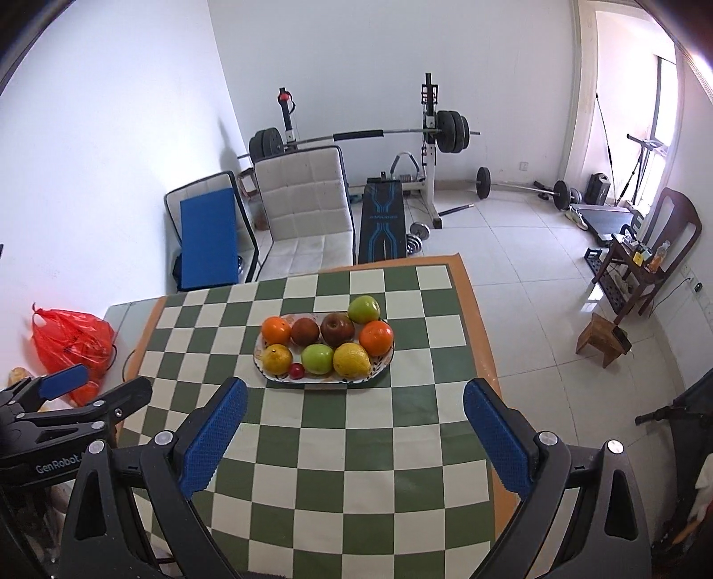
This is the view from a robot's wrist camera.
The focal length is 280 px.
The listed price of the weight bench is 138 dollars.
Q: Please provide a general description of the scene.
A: The photograph shows a white-walled room with a tiled floor, where a table with a green and white checkered covering holds a plate of assorted fruit. Behind the table are chairs and exercise equipment, including barbells and a bench, while a wooden chair stands on the right. Parts of a black gripper with blue pads are visible in the foreground.
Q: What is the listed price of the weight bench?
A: 138 dollars.
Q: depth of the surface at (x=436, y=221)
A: about 74.4 inches
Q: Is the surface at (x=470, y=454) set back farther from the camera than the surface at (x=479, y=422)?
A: yes
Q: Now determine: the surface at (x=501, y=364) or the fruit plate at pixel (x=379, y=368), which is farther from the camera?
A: the surface at (x=501, y=364)
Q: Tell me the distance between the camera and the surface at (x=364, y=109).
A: about 68.6 inches
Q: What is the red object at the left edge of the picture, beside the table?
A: A red plastic bag.
